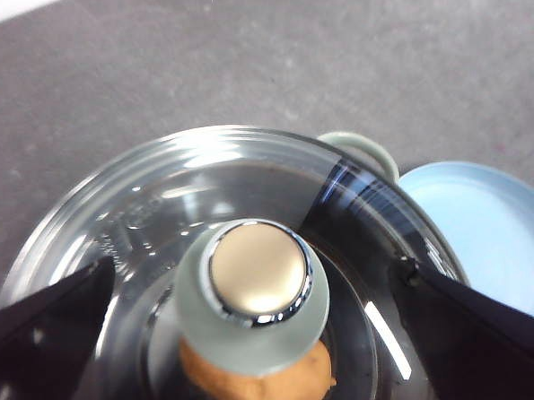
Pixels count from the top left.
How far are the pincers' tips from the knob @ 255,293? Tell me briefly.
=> Measured from the fingertips, the knob @ 255,293 is 1.3 inches away.
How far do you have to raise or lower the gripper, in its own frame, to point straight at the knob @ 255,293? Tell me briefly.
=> Shift 1.0 inches down.
